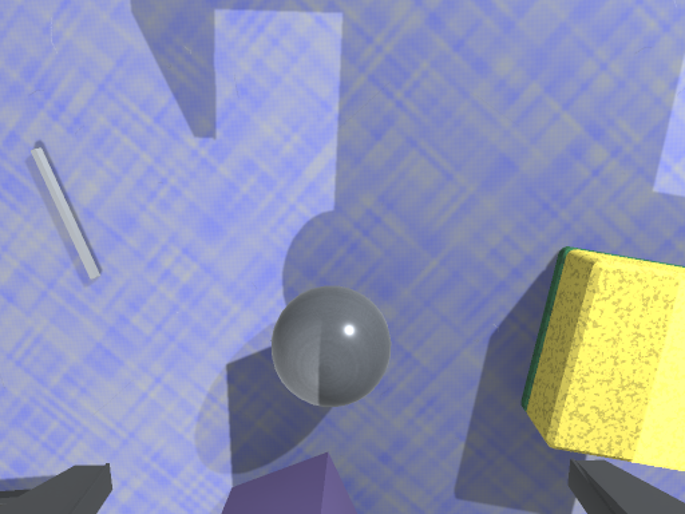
| camera depth of the spot at pixel (92, 336) | 0.200 m |
| which nearer the ball seen at (331, 346) or the spot at pixel (281, 308) | The ball seen at (331, 346) |
| distance camera to the spot at pixel (121, 90) | 0.181 m |
| shallower of the spot at pixel (589, 431) and the spot at pixel (213, 362) | The spot at pixel (589, 431) |
| lens-to-spot at pixel (498, 107) distance | 0.177 m |
| the spot at pixel (549, 272) camera depth | 0.187 m |
